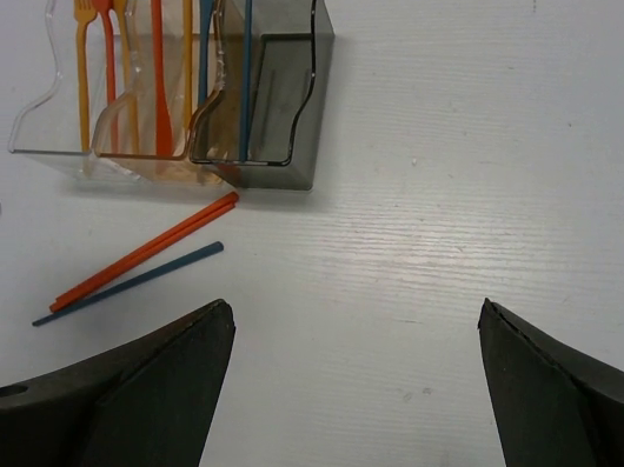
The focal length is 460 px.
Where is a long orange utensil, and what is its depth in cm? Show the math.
Location: (226, 202)
Edge pixels: (51, 308), (238, 196)
Apparent span = sqrt((238 - 51)**2 + (308 - 196)**2) = 218 px
Actual span ~ 19.4 cm
Depth = focal length * actual span / apparent span = 460 * 19.4 / 218 = 40.9 cm
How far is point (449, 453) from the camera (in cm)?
32.4
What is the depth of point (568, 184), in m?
0.346
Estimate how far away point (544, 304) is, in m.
0.332
